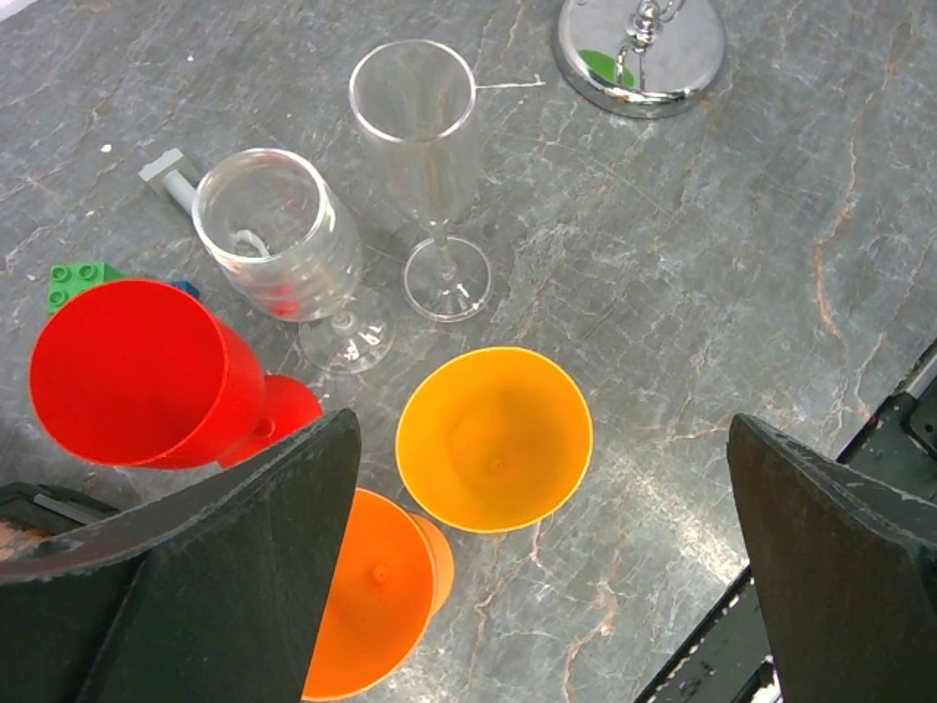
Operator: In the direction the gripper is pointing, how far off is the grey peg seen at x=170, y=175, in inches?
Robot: 12.0 in forward.
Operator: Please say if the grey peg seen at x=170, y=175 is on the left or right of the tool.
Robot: Going by the photo, left.
